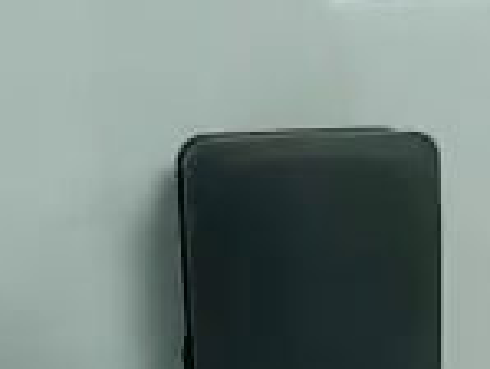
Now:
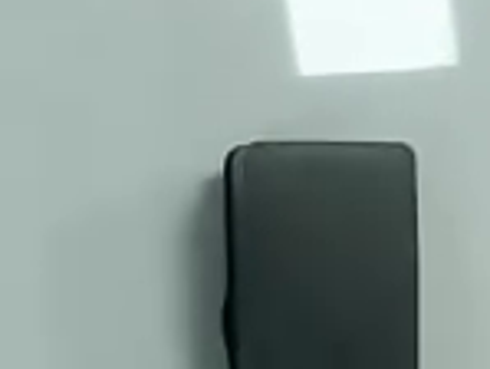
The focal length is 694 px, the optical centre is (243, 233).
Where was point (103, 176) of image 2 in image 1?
[30, 175]
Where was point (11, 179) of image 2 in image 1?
out of view
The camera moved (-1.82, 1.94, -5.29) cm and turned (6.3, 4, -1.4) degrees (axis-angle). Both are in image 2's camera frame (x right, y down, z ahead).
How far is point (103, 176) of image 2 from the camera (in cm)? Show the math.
Match in image 1: (30, 175)
Lens distortion: too large to triangulate
Depth ≈ 20.6 cm
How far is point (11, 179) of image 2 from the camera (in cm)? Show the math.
Match in image 1: out of view, so can't triangulate
Depth ≈ 20.3 cm
